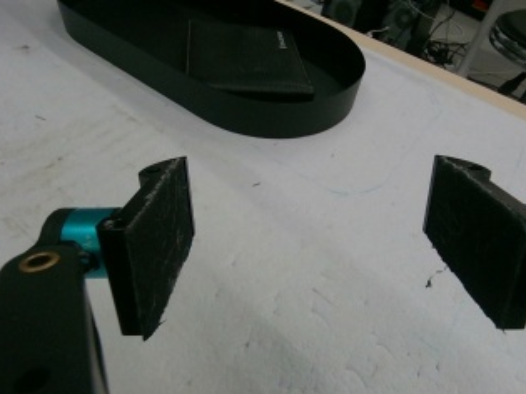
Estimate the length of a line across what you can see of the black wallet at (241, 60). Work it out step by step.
True size: about 9.4 cm
Opposite edges: (187, 55), (303, 67)
Size in the image = sqrt((303 - 187)^2 + (67 - 55)^2) = 117 px
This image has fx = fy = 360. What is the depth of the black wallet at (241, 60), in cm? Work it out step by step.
Depth = focal length * true size / size in the image = 360 * 9.4 / 117 = 28.9 cm
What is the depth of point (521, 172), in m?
0.27
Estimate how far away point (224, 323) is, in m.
0.17
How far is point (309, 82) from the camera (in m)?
0.28
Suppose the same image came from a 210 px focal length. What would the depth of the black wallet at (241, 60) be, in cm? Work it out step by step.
Depth = focal length * true size / size in the image = 210 * 9.4 / 117 = 16.9 cm
